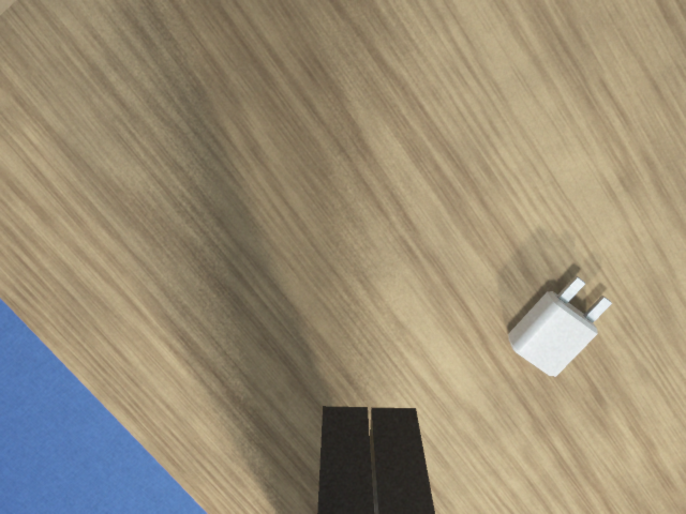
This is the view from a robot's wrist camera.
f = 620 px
Ignoring left-right and up-down, how far ahead of the fingers along the approach axis is the plug?
20.0 centimeters more.
Estimate depth: the spot at pixel (x=607, y=253).
That's 39.0 centimeters.
How far in front of the end effector tip, along its axis, is the spot at pixel (x=457, y=3)?
Close to 23.4 centimeters.
Which way should you move, and how far in each direction, so you point directly at the spot at pixel (x=457, y=3)?
Just 5.7 centimeters to the right and 10.5 centimeters up.
The gripper tips — how far from the spot at pixel (x=397, y=345)?
About 25.2 centimeters from the spot at pixel (x=397, y=345).
